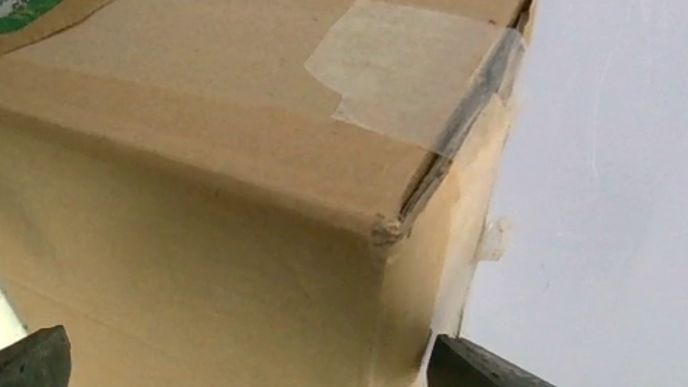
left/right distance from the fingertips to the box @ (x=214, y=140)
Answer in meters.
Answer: 0.005 m to the left
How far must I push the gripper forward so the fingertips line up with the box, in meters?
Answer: 0.008 m
